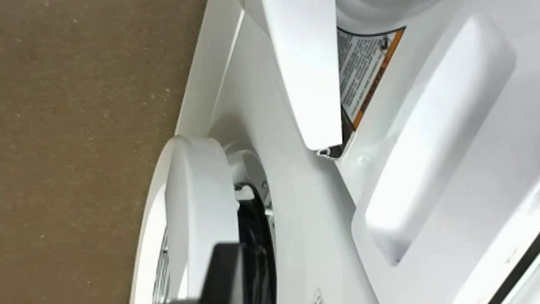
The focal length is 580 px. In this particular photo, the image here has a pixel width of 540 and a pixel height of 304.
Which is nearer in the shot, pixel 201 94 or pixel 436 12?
pixel 436 12

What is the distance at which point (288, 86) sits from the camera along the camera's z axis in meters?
0.30

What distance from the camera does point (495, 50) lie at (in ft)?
0.75

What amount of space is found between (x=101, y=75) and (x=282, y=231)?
686 mm

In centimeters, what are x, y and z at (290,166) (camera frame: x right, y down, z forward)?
(1.7, 1.2, 45.9)

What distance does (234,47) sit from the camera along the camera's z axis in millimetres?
727

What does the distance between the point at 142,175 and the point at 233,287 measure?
41.37 inches

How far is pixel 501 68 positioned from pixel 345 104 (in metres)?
0.16

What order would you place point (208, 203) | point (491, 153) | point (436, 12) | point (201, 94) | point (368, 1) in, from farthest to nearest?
point (201, 94), point (208, 203), point (368, 1), point (436, 12), point (491, 153)

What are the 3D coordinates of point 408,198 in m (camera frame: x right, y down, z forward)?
(0.064, 0.022, 0.262)

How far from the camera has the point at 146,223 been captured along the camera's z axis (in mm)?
789

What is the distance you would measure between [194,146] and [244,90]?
12.3cm

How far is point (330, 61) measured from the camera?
29.1 centimetres

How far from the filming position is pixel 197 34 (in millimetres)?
1030

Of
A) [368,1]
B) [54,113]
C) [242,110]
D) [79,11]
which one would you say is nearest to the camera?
[368,1]

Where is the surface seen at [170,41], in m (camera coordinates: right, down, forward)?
(-0.172, -0.190, 1.026)

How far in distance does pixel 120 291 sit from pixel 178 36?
0.62 metres

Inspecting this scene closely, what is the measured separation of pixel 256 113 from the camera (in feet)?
1.90

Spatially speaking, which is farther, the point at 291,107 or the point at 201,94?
the point at 201,94

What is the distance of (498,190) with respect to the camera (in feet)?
0.67

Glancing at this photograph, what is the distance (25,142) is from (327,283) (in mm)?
867

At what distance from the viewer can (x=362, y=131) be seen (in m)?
0.35
